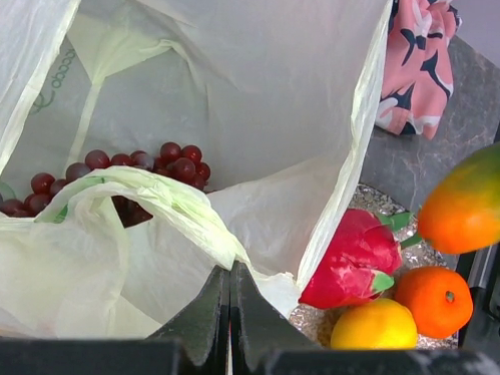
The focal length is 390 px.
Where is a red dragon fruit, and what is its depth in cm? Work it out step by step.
Pixel: (362, 257)
Endpoints: (338, 306), (382, 222)
Apparent span = √((382 - 338)² + (306 - 222)²) = 95 px
Actual span ≈ 8.2 cm
Depth = focal length · actual span / apparent span = 390 · 8.2 / 95 = 33.7 cm
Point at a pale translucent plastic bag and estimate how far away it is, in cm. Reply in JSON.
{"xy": [223, 76], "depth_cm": 39.1}
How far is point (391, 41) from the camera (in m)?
0.446
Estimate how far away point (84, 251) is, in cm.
19.3
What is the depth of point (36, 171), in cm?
35.8
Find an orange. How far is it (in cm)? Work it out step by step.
Pixel: (437, 297)
Endpoints: (416, 269), (457, 330)
Apparent span = √((457 - 416)² + (330 - 269)²) = 73 px
Actual span ≈ 7.0 cm
Depth = focal length · actual span / apparent span = 390 · 7.0 / 73 = 37.4 cm
